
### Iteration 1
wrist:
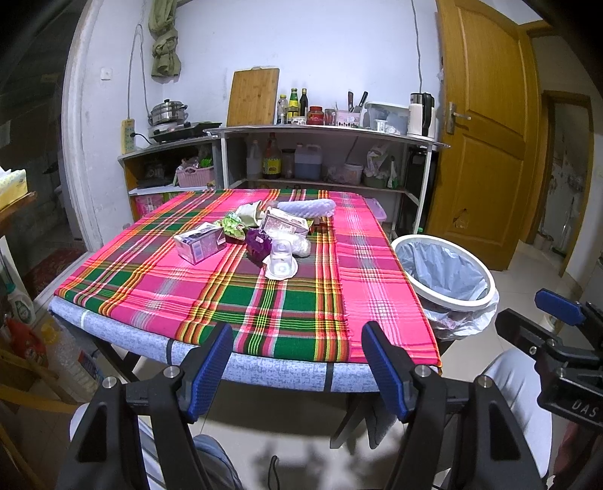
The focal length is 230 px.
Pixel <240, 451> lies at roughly 46.5 centimetres from the camera.
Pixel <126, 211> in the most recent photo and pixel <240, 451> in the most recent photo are 146.6 centimetres apart.

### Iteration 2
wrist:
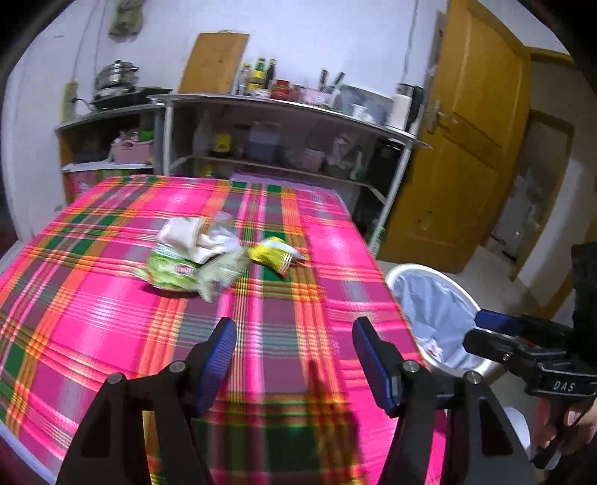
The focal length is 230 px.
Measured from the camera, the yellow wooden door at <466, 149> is 89.0 centimetres away.

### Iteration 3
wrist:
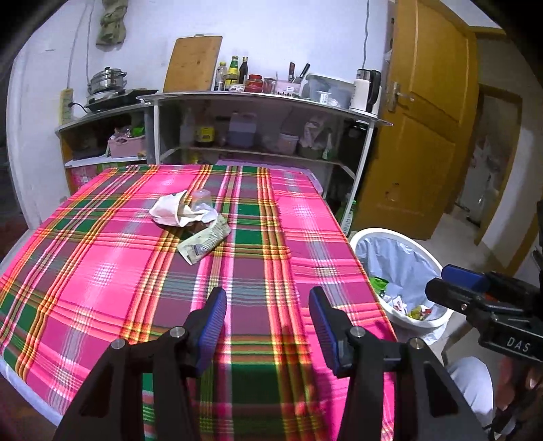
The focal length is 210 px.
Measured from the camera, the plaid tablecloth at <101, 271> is 19.3 centimetres away.
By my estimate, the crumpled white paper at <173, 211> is 23.6 centimetres from the camera.
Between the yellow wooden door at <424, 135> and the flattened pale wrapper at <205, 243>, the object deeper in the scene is the yellow wooden door.

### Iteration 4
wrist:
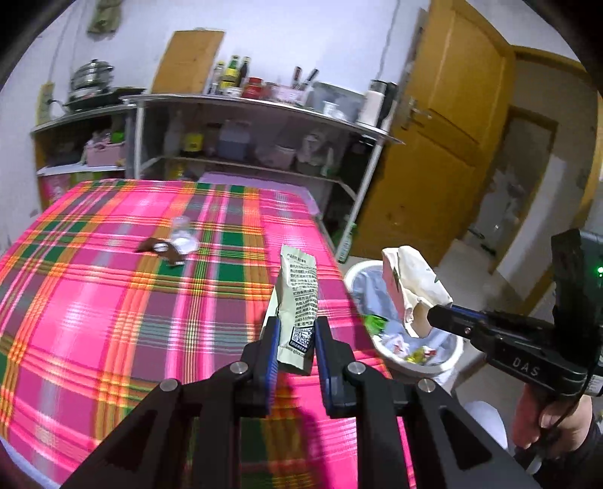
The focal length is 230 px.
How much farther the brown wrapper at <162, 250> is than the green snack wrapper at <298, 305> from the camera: 12.2 centimetres.

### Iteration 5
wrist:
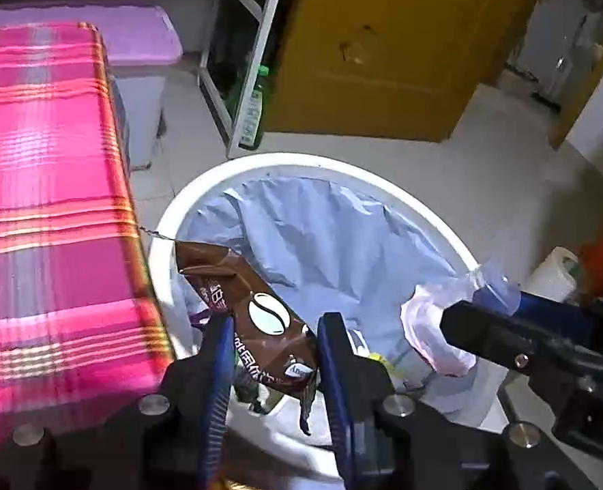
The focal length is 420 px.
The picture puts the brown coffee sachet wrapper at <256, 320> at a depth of 12.0 centimetres.
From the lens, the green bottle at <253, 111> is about 104.1 centimetres away.
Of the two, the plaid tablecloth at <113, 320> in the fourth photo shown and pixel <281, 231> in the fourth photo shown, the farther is pixel <281, 231> in the fourth photo shown.
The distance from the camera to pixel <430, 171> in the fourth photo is 108.3 centimetres.
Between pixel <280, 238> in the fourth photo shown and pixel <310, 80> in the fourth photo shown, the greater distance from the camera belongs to pixel <310, 80> in the fourth photo shown.
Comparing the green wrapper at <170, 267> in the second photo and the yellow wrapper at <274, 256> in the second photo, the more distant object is the yellow wrapper.
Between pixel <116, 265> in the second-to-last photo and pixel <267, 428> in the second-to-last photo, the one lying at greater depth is pixel <116, 265> in the second-to-last photo.
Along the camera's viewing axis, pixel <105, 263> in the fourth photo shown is 21.9 centimetres out.
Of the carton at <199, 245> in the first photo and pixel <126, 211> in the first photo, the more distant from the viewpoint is pixel <126, 211> in the first photo.
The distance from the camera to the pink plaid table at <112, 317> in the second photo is 16.2 centimetres.
